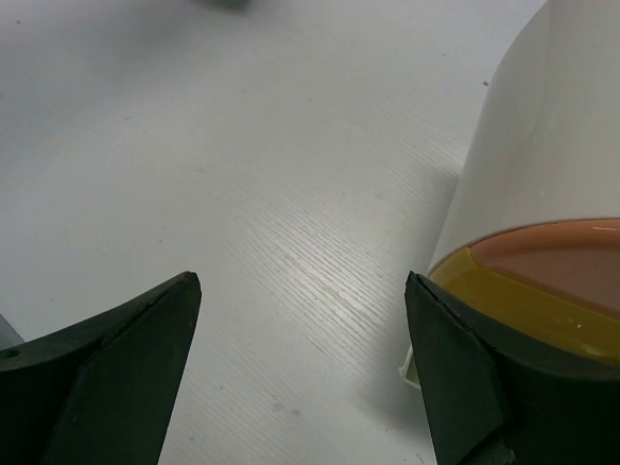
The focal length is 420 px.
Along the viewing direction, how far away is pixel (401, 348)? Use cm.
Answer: 33.9
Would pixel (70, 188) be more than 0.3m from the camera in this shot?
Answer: yes
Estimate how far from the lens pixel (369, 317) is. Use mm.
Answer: 349
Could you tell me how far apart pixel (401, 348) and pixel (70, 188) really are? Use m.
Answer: 0.340
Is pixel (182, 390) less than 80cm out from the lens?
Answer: yes
